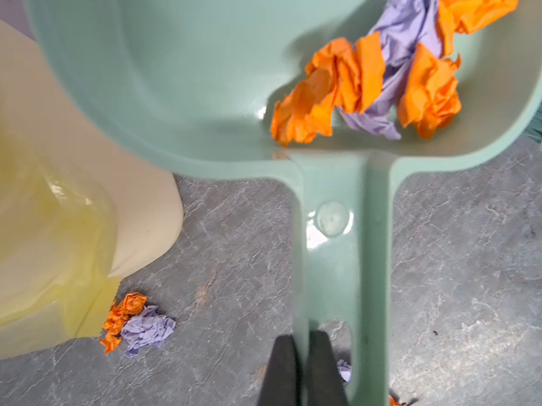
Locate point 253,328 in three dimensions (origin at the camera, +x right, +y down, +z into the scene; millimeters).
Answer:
(-17, 126, 349)

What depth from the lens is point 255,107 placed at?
0.107 metres

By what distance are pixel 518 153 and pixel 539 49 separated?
268 mm

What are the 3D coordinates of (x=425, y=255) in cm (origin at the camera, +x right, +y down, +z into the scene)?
(15.8, 4.9, 31.1)

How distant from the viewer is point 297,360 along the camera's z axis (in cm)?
8.9

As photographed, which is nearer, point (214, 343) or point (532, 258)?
point (532, 258)

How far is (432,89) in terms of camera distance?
0.331 ft

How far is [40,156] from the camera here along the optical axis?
7.14 inches

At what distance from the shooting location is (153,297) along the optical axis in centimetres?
37.7

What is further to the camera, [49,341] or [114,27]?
[49,341]

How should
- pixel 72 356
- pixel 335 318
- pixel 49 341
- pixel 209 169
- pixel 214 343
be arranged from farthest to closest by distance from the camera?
1. pixel 72 356
2. pixel 214 343
3. pixel 49 341
4. pixel 335 318
5. pixel 209 169

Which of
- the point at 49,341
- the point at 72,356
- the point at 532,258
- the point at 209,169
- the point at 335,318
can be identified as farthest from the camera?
the point at 72,356

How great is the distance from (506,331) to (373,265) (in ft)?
0.984

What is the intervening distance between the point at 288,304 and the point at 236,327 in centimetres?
6.3

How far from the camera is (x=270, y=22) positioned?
0.101m

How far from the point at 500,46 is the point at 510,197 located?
25.9cm

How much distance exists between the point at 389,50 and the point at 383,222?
0.199ft

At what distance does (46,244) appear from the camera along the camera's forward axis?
0.612ft

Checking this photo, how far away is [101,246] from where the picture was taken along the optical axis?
225 millimetres

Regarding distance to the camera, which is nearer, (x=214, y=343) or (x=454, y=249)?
(x=454, y=249)

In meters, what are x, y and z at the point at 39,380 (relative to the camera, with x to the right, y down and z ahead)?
(-0.271, 0.194, 0.406)

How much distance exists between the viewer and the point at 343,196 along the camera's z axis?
0.089m

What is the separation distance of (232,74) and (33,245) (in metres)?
0.150
